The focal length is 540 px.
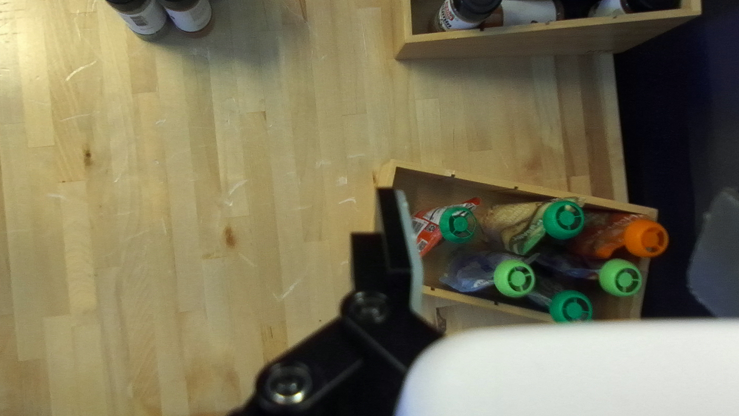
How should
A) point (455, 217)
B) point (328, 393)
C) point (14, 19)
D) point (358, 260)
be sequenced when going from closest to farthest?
point (328, 393), point (358, 260), point (455, 217), point (14, 19)

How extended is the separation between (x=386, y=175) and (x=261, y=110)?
6.16 inches

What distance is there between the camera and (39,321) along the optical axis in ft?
1.814

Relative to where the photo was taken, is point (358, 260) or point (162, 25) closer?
point (358, 260)

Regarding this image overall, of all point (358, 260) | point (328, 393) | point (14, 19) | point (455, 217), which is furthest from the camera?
point (14, 19)

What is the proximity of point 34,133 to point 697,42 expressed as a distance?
81.9 centimetres

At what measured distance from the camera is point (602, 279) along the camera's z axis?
0.482 metres

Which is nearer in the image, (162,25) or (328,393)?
(328,393)

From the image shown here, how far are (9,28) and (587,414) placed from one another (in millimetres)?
665

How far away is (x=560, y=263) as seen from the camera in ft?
1.823

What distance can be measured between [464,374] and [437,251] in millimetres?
534

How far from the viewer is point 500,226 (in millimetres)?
556

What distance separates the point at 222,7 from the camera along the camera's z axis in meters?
0.581

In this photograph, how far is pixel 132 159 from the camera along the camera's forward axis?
1.859 ft

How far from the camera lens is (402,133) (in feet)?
2.001

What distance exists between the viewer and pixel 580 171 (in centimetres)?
64.0

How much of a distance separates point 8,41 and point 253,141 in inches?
11.02

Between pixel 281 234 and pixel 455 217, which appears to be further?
pixel 281 234

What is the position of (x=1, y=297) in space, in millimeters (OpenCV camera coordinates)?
(-389, 95, 547)

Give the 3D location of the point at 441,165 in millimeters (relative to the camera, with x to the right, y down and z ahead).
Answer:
(82, -49, 617)

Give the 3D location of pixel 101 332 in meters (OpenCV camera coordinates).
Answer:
(-0.288, 0.134, 0.562)

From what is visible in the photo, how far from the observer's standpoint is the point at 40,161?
553mm
